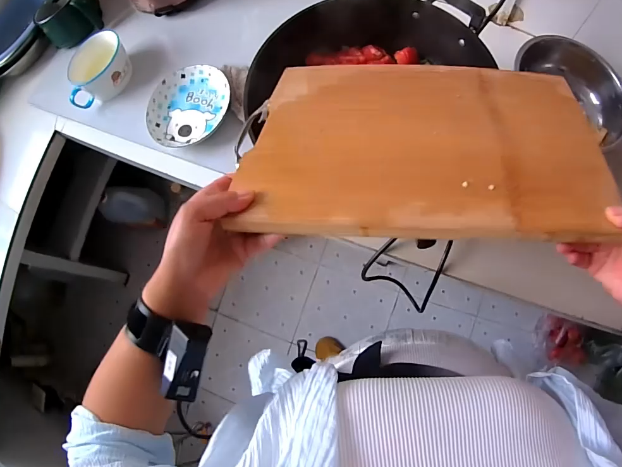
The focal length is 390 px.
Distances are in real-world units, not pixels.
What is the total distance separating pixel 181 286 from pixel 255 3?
801 millimetres

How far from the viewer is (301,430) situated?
233mm

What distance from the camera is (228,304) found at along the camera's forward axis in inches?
53.24

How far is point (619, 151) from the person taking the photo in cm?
60.4

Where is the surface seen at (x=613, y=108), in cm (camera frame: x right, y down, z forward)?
(59.6, -25.4, 57.3)

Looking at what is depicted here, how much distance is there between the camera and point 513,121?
337 millimetres

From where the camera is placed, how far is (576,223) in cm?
25.9

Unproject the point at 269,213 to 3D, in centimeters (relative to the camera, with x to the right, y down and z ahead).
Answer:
(-3.4, -1.6, 31.7)

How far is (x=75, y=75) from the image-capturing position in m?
0.723

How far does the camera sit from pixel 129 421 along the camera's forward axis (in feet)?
0.944

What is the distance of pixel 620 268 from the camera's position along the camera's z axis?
0.894ft

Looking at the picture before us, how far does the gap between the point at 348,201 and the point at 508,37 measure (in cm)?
70.8

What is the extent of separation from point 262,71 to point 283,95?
8.5 centimetres

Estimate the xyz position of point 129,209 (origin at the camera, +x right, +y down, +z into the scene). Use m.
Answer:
(-0.658, -0.079, 1.290)

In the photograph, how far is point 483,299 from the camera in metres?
1.243
